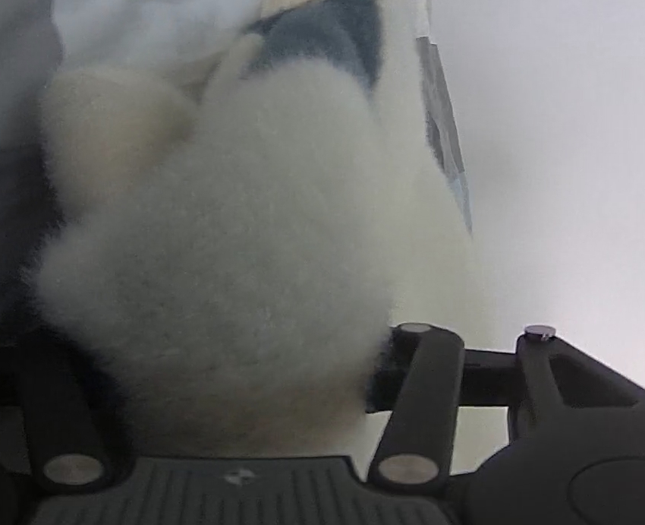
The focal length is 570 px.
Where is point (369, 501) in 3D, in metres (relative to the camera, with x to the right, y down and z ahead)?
(0.006, 0.027, 0.062)

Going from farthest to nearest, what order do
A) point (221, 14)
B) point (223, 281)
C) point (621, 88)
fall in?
point (621, 88)
point (221, 14)
point (223, 281)

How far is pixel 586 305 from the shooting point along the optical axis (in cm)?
129.3

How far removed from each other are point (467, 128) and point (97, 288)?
4.072 ft

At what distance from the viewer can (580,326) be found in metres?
1.31

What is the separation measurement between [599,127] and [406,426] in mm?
1265

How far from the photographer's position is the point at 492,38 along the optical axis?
1158 millimetres

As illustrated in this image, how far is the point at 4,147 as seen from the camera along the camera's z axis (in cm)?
11.7

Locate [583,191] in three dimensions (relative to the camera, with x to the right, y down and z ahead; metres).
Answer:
(0.599, -0.139, 1.205)

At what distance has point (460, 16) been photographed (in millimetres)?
1163

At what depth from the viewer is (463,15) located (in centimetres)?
116.1

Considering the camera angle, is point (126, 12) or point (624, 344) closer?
point (126, 12)

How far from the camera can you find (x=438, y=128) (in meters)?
0.65

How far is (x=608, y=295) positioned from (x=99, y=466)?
4.603ft

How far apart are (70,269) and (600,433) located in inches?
3.64

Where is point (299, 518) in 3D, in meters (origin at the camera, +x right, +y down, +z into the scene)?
(-0.002, 0.028, 0.059)

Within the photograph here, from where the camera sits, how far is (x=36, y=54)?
12.5 cm

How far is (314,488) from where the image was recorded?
0.06 meters

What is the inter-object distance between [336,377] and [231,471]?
0.05 metres

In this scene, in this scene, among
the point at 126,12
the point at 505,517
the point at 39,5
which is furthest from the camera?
the point at 126,12

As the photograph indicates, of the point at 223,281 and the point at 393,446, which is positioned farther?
the point at 223,281

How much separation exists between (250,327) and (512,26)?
1231mm

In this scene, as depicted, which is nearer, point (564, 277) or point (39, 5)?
point (39, 5)
